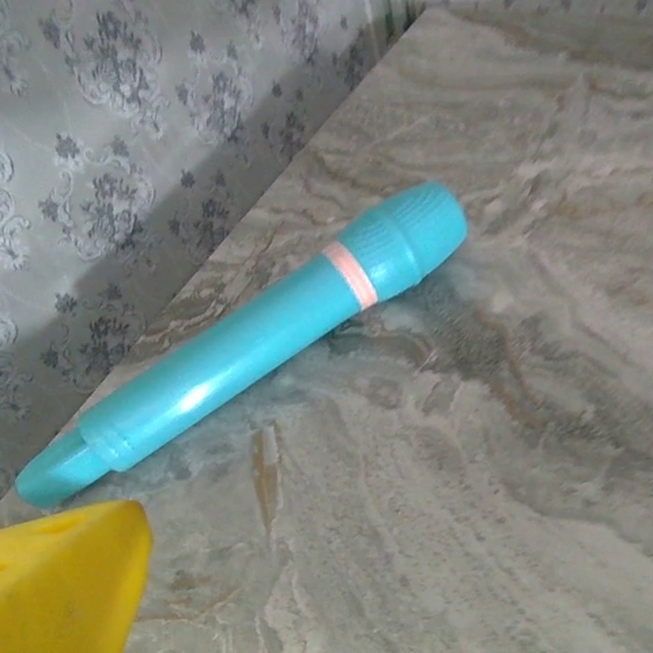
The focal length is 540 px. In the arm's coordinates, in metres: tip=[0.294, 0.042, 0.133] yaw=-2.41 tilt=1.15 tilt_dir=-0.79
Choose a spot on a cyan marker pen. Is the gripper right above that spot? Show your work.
Cyan marker pen: pixel (263, 333)
Where the gripper would land: (455, 647)
Error right in the picture ≈ -0.080 m
Error up in the picture ≈ 0.125 m
Picture right, in the arm's axes = (cos(yaw), sin(yaw)) = (cos(-2.41), sin(-2.41)) = (-0.744, -0.668)
Picture up, in the arm's axes = (-sin(yaw), cos(yaw)) = (0.668, -0.744)
Move = error right × picture right + error up × picture up = -0.080 × (-0.744, -0.668) + 0.125 × (0.668, -0.744) = (0.143, -0.040) m
Target = tip + move = (0.294, 0.042) + (0.143, -0.040) = (0.437, 0.002) m
Distance to move = √(0.143² + (-0.040)²) = 0.148 m
Lined up (within 0.02 m)? 0.148 ≥ 0.02, so no
